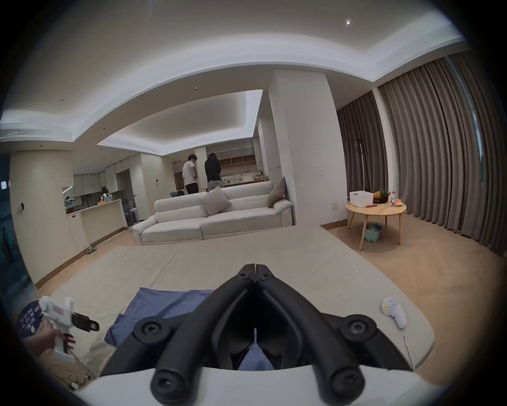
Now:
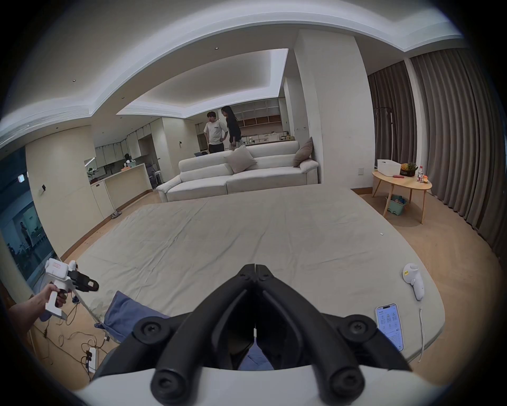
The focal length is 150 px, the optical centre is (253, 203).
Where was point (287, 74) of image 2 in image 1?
[261, 115]
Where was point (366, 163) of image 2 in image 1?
[338, 197]
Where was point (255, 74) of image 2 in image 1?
[231, 114]
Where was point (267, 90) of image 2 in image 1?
[242, 130]
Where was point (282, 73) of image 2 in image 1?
[256, 114]
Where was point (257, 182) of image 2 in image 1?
[232, 224]
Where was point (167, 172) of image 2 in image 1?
[143, 210]
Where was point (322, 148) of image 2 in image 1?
[294, 187]
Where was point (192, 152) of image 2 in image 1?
[168, 191]
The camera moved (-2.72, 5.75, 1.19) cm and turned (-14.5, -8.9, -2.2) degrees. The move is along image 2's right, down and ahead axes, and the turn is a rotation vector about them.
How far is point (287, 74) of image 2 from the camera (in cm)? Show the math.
In image 1: (261, 115)
Lens distortion: too large to triangulate
Depth ≈ 262.8 cm
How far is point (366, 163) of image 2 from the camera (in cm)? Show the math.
In image 1: (338, 197)
Lens distortion: too large to triangulate
Depth ≈ 160.6 cm
